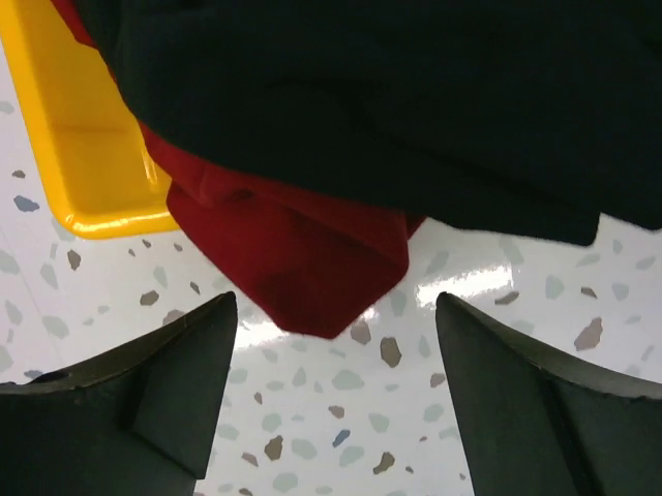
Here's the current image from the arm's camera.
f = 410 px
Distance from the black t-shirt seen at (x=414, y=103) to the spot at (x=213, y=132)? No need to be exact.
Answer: 5 centimeters.
